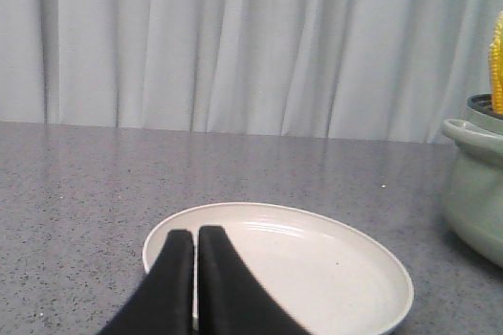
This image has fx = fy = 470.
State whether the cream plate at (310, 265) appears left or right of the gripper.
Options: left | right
right
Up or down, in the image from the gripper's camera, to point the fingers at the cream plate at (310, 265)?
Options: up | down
down
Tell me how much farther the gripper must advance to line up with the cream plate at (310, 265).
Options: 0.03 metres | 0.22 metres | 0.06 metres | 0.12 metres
0.22 metres
